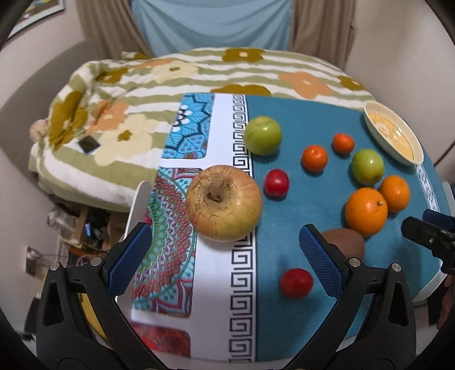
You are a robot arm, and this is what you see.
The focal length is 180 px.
Input: Tracing a straight line with your finger from the brown kiwi toward the green apple at pixel (263,135), do you move left or right?
1. left
2. right
Output: 1
Input: Suppose the big yellow-red apple at pixel (225,203) leans over sideways onto the brown kiwi. Which side of the big yellow-red apple at pixel (225,203) should be propped, right or left, camera's view?
1. left
2. right
Output: 2
Input: If a gripper can open just wide enough to grasp the big yellow-red apple at pixel (225,203), can it open wide enough to grasp the small red fruit at pixel (276,182)?
1. yes
2. no
Output: 1
Input: Would making a life-size cutout of the small red fruit at pixel (276,182) as large as the big yellow-red apple at pixel (225,203) really is require scaling it up?
1. yes
2. no
Output: 1
